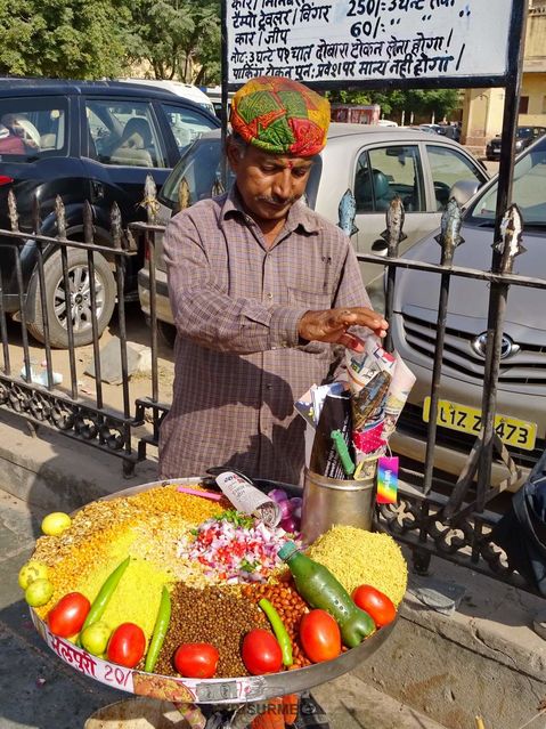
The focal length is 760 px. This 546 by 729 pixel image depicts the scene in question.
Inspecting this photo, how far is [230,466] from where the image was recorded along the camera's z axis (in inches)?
90.7

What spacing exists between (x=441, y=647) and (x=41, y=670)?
1.52 m

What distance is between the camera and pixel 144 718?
2312 mm

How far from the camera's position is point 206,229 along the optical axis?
6.91 ft

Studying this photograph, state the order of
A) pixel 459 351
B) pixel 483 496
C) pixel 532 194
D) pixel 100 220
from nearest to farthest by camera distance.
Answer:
pixel 483 496 < pixel 459 351 < pixel 532 194 < pixel 100 220

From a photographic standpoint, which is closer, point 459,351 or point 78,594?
point 78,594

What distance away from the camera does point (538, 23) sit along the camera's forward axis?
40.9 m

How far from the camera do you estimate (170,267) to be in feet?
6.72

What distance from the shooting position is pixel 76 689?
112 inches

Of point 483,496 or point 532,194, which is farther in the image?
point 532,194

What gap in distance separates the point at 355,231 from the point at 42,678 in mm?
2041

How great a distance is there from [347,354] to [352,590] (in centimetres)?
57

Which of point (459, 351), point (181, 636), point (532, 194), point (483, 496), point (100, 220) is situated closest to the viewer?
point (181, 636)

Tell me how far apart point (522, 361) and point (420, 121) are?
54.1 meters

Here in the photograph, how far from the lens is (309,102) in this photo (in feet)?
6.12

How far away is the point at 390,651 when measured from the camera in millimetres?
2736

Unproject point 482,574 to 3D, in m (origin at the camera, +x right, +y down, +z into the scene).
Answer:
(0.74, 0.74, 2.66)

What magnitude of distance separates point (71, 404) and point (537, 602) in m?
2.40

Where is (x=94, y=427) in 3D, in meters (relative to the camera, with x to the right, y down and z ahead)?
(-0.91, 0.32, 3.86)

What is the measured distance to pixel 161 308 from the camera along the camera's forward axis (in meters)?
6.07

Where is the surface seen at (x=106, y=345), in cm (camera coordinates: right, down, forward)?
(-140, -16, 637)

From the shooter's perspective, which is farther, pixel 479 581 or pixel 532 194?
pixel 532 194

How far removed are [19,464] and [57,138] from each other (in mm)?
3343
